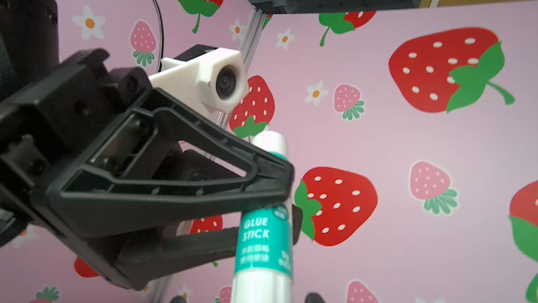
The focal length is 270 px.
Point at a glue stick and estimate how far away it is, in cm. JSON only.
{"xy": [263, 280], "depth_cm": 8.0}
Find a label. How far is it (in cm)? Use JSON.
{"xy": [263, 250], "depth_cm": 8.7}
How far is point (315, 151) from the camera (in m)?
0.671
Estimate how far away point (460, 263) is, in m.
0.448
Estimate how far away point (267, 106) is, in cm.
80.1
